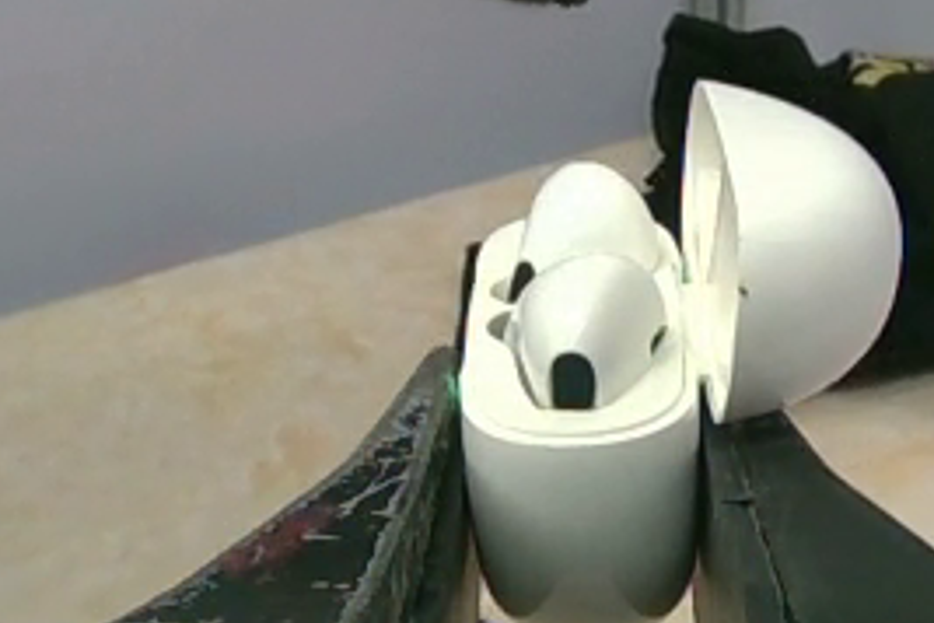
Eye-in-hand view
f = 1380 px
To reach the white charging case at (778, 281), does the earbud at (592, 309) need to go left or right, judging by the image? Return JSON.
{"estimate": "right"}
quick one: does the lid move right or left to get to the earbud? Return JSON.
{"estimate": "left"}
